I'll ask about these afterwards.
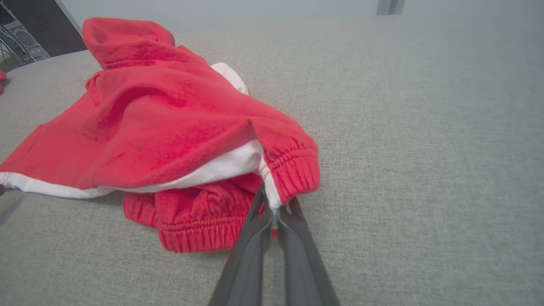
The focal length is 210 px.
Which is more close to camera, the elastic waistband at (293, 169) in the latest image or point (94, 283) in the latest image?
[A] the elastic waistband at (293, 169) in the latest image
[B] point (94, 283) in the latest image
A
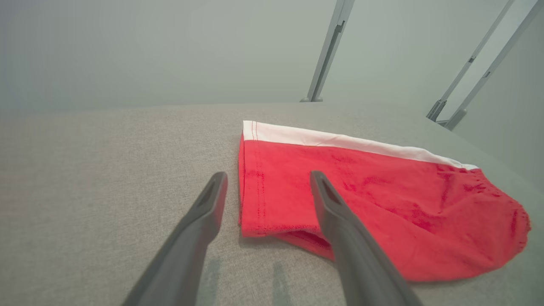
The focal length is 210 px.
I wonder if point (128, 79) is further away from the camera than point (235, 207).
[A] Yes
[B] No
A
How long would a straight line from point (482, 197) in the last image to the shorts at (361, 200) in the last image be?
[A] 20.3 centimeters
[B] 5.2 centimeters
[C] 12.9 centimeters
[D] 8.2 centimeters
C
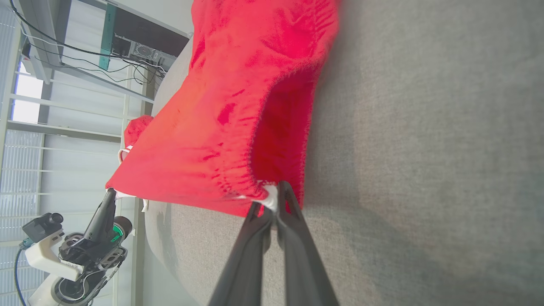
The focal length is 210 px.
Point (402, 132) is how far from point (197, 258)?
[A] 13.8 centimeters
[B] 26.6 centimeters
B
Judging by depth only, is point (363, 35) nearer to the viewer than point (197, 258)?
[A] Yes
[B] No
A
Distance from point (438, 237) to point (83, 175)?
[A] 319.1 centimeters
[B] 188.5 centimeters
B
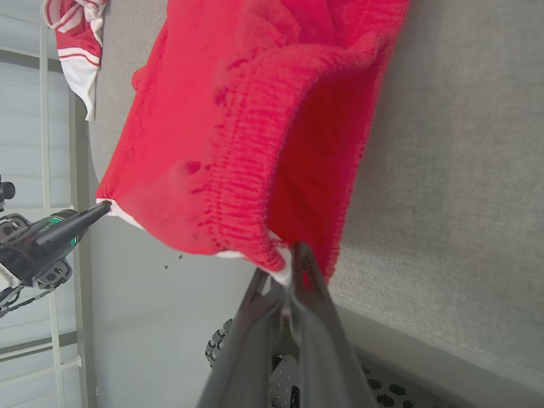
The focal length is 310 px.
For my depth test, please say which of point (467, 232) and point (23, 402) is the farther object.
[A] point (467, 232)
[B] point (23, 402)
B
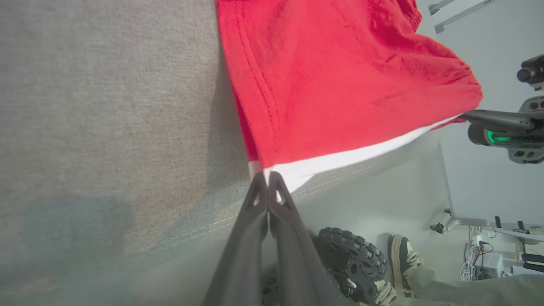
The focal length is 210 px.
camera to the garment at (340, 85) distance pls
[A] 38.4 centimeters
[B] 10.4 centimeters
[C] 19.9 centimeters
C
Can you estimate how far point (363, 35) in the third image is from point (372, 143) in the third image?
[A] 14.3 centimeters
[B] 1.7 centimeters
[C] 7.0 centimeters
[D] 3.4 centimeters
C
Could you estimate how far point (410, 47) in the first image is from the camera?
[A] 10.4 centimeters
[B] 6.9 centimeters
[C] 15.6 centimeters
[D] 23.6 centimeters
D
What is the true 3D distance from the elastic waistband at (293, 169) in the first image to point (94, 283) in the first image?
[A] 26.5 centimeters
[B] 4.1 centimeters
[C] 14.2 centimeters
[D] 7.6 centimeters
C
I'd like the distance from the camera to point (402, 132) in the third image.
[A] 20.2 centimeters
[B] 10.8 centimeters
B
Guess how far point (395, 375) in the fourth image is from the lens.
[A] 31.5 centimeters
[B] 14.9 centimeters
B
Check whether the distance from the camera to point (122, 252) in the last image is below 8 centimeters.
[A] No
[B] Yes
A
